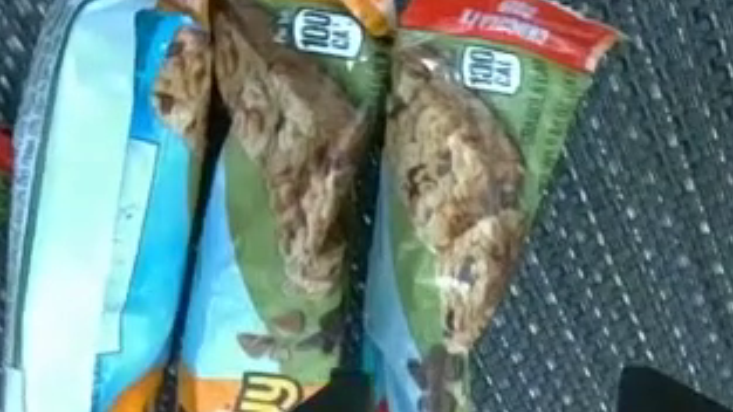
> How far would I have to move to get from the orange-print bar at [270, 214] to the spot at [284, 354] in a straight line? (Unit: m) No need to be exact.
Roughly 0.03 m in a straight line.
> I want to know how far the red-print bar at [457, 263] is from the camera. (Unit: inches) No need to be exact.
It's roughly 5 in from the lens.
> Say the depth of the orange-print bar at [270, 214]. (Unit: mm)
Looks like 140 mm.
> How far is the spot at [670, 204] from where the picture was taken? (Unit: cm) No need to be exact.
Close to 15 cm.
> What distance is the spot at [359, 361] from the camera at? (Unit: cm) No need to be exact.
About 16 cm.
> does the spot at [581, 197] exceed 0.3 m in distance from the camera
No
